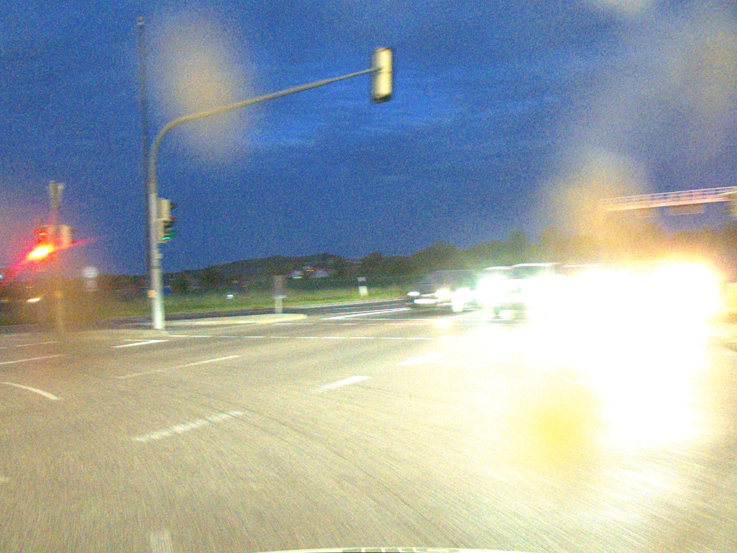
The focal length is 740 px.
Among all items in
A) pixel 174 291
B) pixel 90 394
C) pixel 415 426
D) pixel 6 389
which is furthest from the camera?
pixel 174 291

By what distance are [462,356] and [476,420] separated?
18.3ft

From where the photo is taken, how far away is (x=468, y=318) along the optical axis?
2302 centimetres

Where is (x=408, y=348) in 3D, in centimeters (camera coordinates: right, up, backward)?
(80, -137, -1481)

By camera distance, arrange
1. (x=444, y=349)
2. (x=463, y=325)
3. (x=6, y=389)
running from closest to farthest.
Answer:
(x=6, y=389) → (x=444, y=349) → (x=463, y=325)

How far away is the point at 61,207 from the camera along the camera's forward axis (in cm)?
2054

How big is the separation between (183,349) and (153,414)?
24.3 feet

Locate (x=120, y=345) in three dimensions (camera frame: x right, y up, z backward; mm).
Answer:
(-5592, -1487, -16717)

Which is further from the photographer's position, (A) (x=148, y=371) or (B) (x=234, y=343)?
(B) (x=234, y=343)

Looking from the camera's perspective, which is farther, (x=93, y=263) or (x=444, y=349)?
(x=93, y=263)

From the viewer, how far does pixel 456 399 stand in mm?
9006

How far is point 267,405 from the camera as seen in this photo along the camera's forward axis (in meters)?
8.98

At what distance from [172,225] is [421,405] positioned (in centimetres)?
1326

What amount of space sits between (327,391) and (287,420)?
1769mm

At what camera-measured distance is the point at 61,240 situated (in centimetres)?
2070

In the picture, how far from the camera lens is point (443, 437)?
22.8 feet

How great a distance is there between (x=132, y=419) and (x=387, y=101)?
12.2m

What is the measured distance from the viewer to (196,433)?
7439mm

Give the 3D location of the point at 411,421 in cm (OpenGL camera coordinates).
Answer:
(44, -144, -779)

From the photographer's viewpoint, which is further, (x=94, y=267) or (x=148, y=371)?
(x=94, y=267)

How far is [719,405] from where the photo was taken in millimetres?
8157

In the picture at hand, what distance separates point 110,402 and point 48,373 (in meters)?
3.80

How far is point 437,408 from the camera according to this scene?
846 cm
